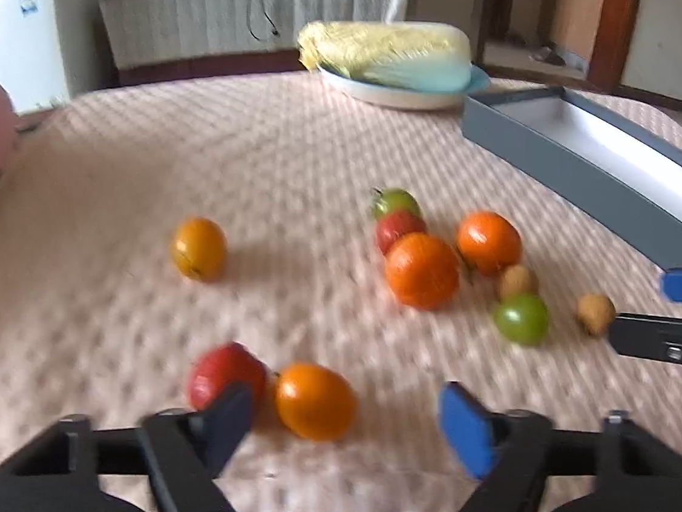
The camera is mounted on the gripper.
Suppose one were moved onto the camera's line of sight to the other, both keeping their distances. Which of the cabbage or the lone orange at pixel (197,247) would be blocked?
A: the cabbage
B: the lone orange

A: the cabbage

In a depth image where larger numbers mean farther from the camera, which would have the smaller value, the cabbage or the lone orange at pixel (197,247)?
A: the cabbage
B: the lone orange

B: the lone orange

Would you need to add to the lone orange at pixel (197,247)'s x-coordinate to reach the centre's x?
A: yes
B: no

A: yes

Would the cabbage have to shift left in the image to move horizontally toward the lone orange at pixel (197,247)?
A: yes
B: no

A: yes

